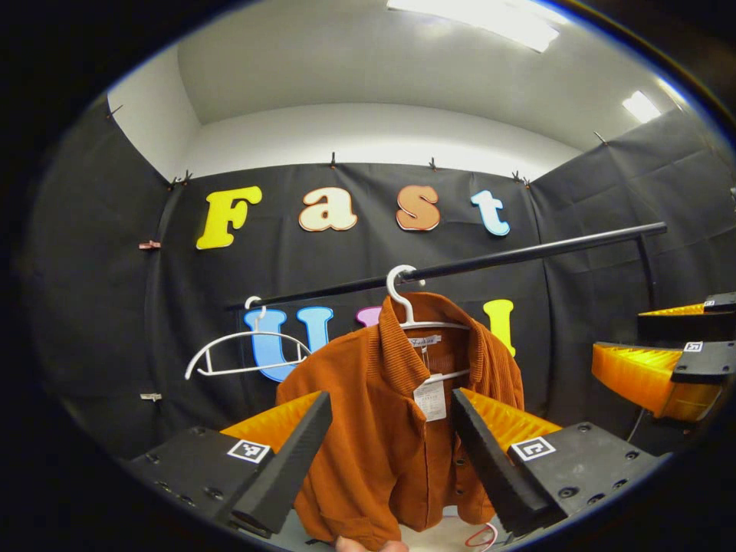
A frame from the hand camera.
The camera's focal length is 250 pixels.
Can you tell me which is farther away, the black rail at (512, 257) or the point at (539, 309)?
Between the black rail at (512, 257) and the point at (539, 309), the one lying at greater depth is the point at (539, 309).

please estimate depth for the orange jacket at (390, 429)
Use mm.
The z-distance from the camera to the orange jacket at (390, 429) is 273 millimetres.

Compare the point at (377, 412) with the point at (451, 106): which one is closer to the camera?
Of the point at (377, 412) and the point at (451, 106), the lower depth value goes to the point at (377, 412).

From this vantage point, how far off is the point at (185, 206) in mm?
The camera is separated from the point at (185, 206) by 896 millimetres.

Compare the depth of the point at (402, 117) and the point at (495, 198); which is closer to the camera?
Depth-wise, of the point at (402, 117) and the point at (495, 198), the nearer is the point at (495, 198).

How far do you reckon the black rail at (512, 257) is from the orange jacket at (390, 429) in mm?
Between the black rail at (512, 257) and the orange jacket at (390, 429), the distance is 314 millimetres.

